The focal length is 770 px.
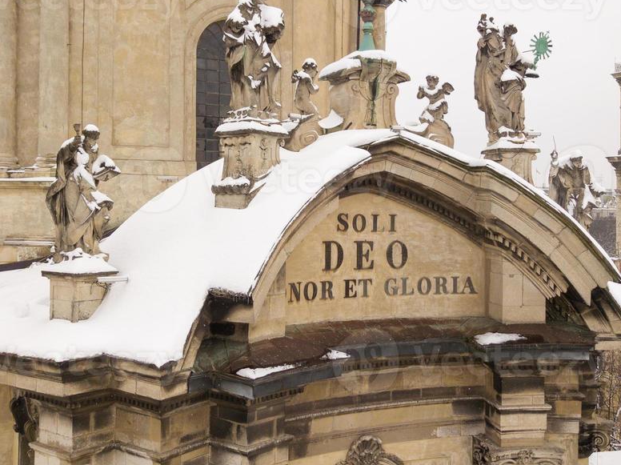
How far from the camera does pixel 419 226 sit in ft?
41.0

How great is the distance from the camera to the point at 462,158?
11912 mm

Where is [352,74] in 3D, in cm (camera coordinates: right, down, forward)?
(68, -256, 1225)

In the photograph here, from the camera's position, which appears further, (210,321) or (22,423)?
(22,423)

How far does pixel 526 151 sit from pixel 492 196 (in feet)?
5.81

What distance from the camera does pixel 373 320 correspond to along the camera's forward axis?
12.2m

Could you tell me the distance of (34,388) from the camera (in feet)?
32.4

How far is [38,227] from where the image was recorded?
15.7 meters

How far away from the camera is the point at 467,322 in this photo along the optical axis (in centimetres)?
1290

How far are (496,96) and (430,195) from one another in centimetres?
262

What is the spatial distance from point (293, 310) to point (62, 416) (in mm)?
3396

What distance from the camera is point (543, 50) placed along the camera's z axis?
14.4m

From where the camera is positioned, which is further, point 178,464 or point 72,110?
point 72,110

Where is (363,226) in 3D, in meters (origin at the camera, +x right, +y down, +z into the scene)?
(0.84, -0.10, 11.94)

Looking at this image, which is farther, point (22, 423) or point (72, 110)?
point (72, 110)

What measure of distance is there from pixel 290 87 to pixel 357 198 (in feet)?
24.3

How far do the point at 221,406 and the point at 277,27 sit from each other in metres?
5.38

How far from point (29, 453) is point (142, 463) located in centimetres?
486

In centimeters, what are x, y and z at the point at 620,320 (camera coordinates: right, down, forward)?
(510, 145, 1236)

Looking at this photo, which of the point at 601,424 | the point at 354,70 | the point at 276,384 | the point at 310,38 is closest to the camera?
the point at 276,384

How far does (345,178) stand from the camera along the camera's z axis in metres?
10.7

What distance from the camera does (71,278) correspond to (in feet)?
32.7

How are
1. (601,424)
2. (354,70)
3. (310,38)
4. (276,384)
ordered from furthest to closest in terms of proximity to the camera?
(310,38) → (601,424) → (354,70) → (276,384)
